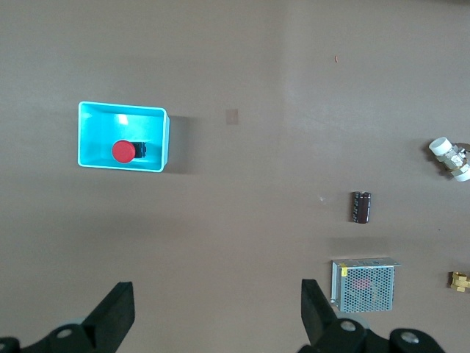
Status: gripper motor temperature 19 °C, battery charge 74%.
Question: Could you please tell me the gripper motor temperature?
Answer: The gripper motor temperature is 19 °C.

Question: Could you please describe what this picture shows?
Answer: A plain grey-brown surface holds a blue bin with a red-topped item inside, a perforated metal box, a small dark cylindrical part, a white and metallic fitting and a brass-coloured piece, with dark gripper fingers at the bottom edge.

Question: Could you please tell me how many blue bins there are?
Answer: There is one blue bin.

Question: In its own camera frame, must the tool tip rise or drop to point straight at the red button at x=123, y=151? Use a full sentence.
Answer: As shown by the wrist cam, the gripper reaches the red button at x=123, y=151 in aim by moving up.

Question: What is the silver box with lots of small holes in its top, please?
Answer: A metal power supply unit.

